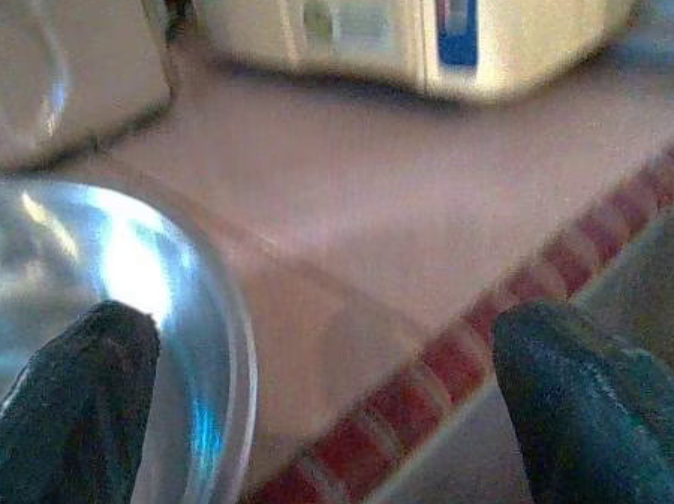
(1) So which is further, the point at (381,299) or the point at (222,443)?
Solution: the point at (381,299)
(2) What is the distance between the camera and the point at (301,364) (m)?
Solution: around 0.171 metres
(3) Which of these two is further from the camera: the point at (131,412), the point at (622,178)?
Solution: the point at (622,178)
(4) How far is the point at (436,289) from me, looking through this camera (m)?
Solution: around 0.190 metres
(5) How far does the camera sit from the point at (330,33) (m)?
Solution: around 0.286 metres
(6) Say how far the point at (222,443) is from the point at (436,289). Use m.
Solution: around 0.096 metres
